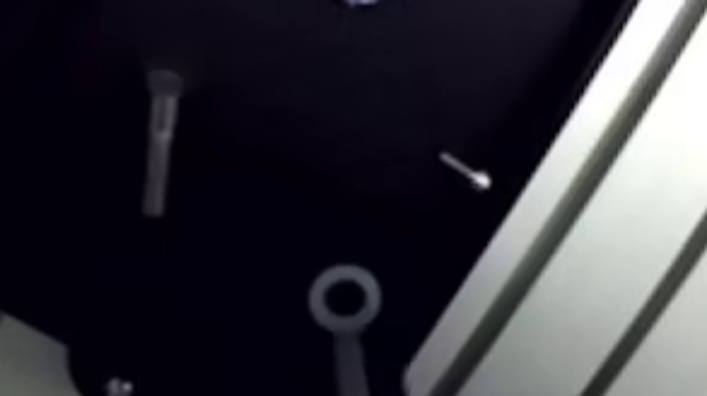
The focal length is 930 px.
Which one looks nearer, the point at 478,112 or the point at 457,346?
the point at 478,112

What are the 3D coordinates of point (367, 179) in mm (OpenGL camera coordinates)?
(4, 6, -290)

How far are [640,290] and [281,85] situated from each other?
0.470 feet

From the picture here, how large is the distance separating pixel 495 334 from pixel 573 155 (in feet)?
0.22

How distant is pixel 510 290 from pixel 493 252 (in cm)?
1.8

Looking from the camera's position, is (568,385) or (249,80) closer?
(249,80)

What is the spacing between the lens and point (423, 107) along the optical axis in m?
0.28

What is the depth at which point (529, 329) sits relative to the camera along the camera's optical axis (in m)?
0.31

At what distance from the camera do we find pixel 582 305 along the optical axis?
31.3cm

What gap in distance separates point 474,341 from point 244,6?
138mm

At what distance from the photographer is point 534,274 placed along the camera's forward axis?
1.021 ft

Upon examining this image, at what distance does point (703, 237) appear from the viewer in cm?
31.4

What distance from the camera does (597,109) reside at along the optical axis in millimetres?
293

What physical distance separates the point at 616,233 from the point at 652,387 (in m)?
0.06

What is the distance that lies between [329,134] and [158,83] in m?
0.06

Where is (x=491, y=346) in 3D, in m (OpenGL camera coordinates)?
(0.048, -0.051, -0.315)

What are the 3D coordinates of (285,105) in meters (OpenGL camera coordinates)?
(-0.020, 0.028, -0.281)

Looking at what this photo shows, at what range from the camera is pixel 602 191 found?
303 millimetres

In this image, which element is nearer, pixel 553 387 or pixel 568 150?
pixel 568 150

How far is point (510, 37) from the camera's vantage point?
0.28 m

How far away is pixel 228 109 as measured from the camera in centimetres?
28.0
